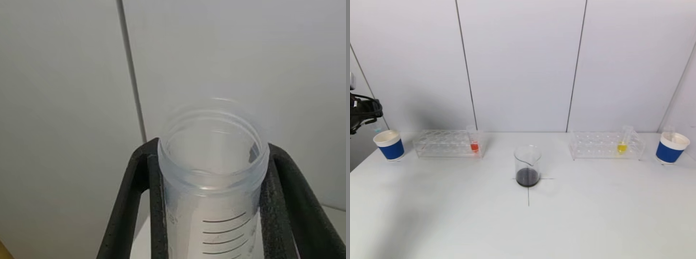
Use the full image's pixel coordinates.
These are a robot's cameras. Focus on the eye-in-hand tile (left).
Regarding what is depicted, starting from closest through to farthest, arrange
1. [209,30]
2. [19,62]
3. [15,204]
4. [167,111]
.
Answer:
[209,30] → [167,111] → [19,62] → [15,204]

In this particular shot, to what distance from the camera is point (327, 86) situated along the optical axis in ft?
0.933

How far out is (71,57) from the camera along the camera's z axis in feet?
1.218

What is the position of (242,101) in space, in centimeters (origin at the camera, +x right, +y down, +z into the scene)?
(5.3, -2.1, 32.3)

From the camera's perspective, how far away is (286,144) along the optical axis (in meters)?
0.335

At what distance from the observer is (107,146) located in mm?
448

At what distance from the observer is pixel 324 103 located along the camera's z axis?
29.4cm

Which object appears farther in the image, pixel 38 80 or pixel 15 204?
pixel 15 204

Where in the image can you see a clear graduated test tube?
(211, 242)

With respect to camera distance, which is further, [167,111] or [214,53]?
[167,111]

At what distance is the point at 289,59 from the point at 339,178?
0.118 meters

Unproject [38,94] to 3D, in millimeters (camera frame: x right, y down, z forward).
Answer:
(-137, -35, 436)

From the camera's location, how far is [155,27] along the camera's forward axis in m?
0.308

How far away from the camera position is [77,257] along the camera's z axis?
2.482ft

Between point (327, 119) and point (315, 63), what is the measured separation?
48 millimetres

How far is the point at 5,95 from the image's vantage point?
468 mm

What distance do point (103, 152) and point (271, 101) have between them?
0.702 feet

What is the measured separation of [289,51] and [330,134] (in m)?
0.076
